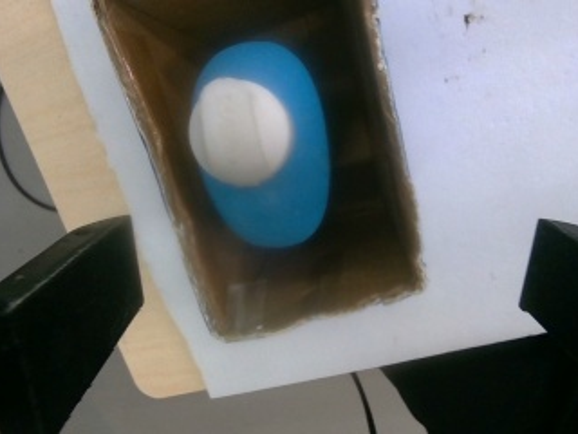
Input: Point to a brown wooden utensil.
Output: I'd need a view that shows the brown wooden utensil, and this one doesn't.
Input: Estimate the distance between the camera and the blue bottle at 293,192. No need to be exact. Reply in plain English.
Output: The blue bottle at 293,192 appears at a camera distance of 148 millimetres.
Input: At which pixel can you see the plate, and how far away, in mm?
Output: I don't see any plate in this image.
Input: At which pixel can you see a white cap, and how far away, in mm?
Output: 241,132, 117 millimetres
